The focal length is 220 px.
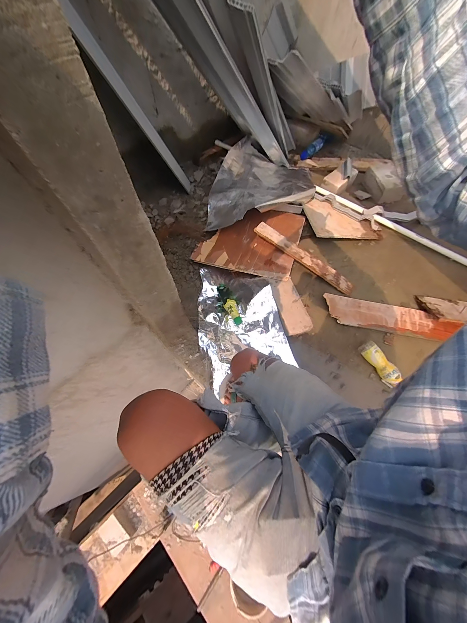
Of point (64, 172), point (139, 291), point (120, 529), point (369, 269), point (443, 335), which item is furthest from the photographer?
point (120, 529)

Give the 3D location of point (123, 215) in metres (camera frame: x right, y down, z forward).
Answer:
(-0.181, -0.157, 0.360)

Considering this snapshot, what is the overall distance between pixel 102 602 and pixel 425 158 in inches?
100.14

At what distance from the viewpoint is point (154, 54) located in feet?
3.340

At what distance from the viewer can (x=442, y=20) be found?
6.88 inches

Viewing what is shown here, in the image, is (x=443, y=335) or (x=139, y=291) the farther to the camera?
(x=443, y=335)

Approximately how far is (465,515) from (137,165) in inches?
56.99

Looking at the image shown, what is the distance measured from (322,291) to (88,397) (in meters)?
1.117

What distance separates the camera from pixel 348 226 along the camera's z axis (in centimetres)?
109.0

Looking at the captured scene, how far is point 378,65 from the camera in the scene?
21.9cm

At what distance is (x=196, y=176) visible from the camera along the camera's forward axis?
1315 millimetres

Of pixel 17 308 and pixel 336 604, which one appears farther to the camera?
pixel 336 604

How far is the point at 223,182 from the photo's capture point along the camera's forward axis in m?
1.176

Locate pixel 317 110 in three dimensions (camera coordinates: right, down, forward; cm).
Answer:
(48.4, -115.3, 125.5)

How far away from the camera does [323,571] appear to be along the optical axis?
0.287 m

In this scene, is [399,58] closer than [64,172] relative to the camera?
Yes

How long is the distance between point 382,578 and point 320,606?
0.751 ft

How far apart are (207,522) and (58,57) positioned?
0.534m

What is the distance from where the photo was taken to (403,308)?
0.914 metres

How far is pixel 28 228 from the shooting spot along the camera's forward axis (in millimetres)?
429

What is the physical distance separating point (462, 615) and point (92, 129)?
51.2 centimetres

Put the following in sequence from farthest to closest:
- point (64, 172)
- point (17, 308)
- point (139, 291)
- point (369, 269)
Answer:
point (369, 269), point (139, 291), point (64, 172), point (17, 308)

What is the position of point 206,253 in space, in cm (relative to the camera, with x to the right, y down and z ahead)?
(-12.6, -26.6, 100.3)
